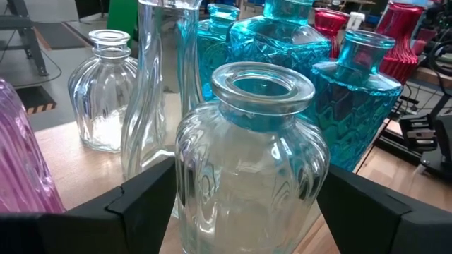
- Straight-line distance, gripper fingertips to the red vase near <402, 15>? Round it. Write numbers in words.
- Eight inches.
